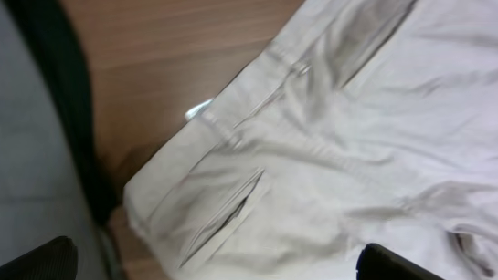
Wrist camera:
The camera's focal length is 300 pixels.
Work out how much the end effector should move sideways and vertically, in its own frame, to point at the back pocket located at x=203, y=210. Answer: left 0.019 m, down 0.138 m
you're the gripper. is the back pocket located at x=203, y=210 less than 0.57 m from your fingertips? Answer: yes
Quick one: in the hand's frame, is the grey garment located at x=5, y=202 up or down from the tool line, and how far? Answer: down 0.098 m
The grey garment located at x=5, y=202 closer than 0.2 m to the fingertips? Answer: no
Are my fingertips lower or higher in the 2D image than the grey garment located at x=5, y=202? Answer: lower
